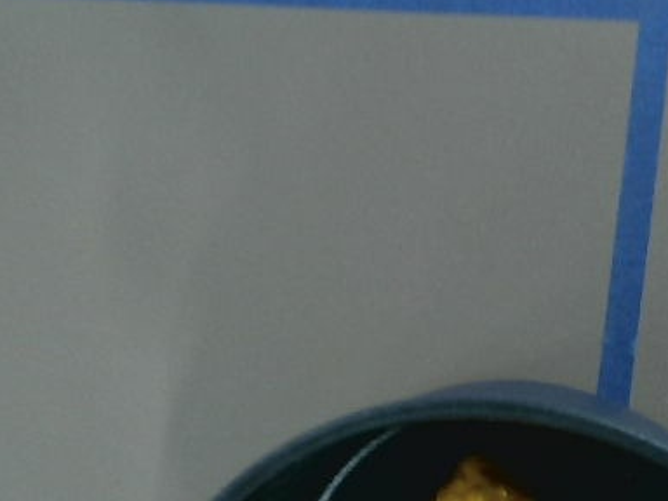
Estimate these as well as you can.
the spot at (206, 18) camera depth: 282 millimetres
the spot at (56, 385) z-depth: 296 millimetres
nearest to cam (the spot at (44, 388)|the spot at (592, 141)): the spot at (592, 141)
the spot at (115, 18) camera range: 293 millimetres
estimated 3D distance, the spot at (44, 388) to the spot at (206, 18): 144 millimetres
